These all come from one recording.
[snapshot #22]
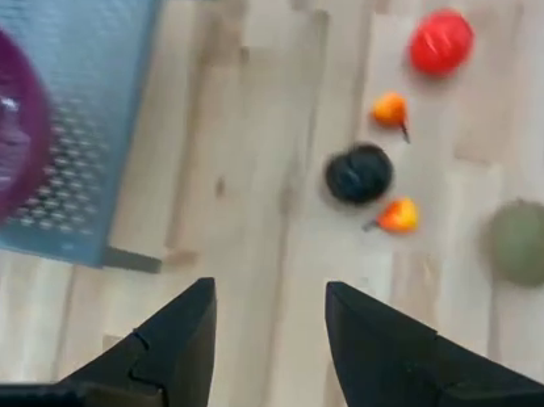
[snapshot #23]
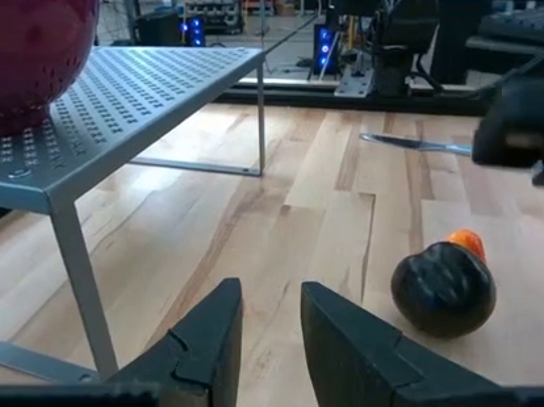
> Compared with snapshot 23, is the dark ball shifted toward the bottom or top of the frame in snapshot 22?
top
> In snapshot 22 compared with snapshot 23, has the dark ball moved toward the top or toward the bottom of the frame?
toward the top
